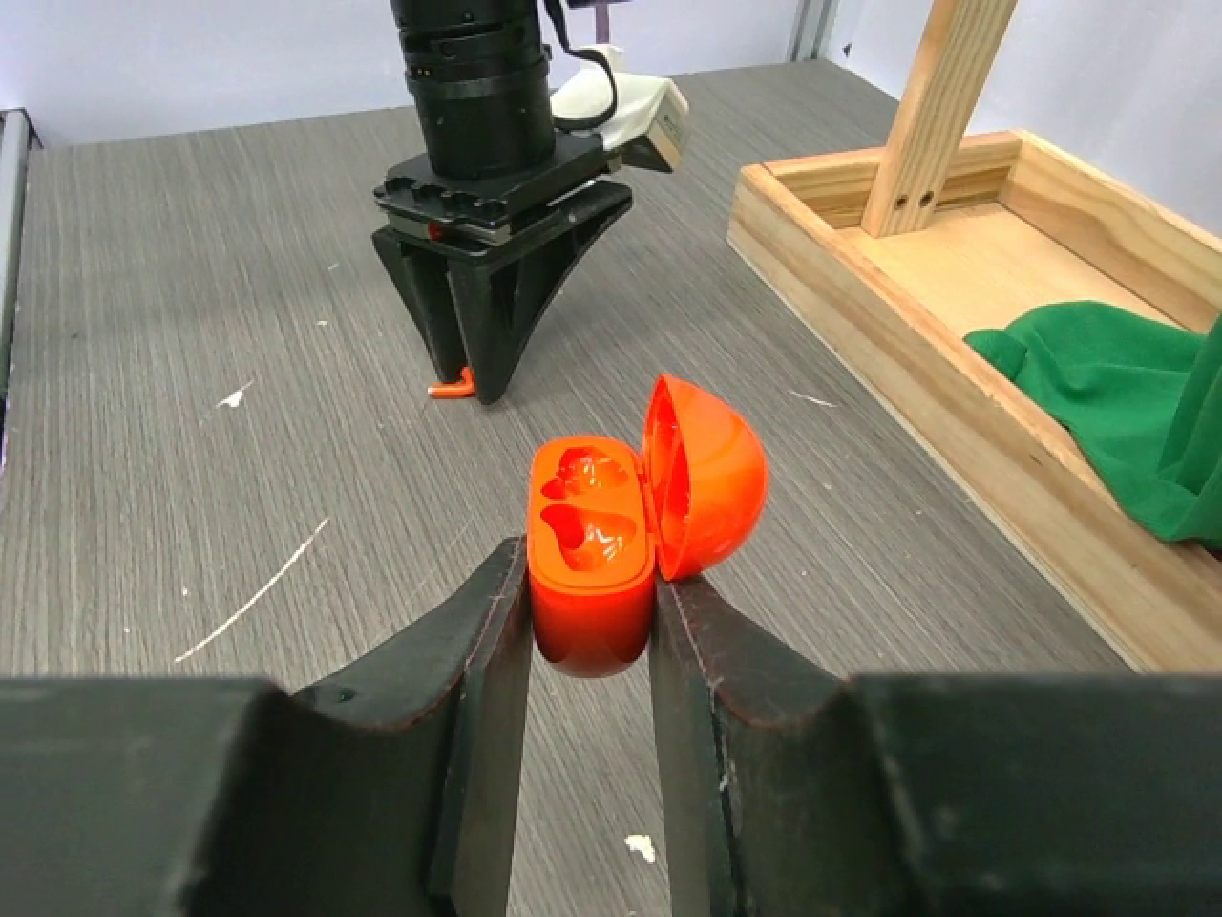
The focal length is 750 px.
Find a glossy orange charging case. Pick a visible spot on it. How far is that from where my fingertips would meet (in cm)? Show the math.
Where the fingertips would meet: at (589, 557), depth ~ 14.9 cm
Glossy orange charging case: at (617, 516), depth ~ 12.6 cm
Ahead = object depth - fingertip depth = 12.6 - 14.9 = -2.3 cm
Right of the fingertips ~ 0.5 cm
Down from the fingertips ~ -1.0 cm
Total distance = sqrt(ahead**2 + right**2 + down**2) = sqrt((-2.3)**2 + 0.5**2 + (-1.0)**2) = 2.6 cm
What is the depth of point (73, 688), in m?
0.034
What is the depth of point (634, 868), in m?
0.234
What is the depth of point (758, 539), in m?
0.326
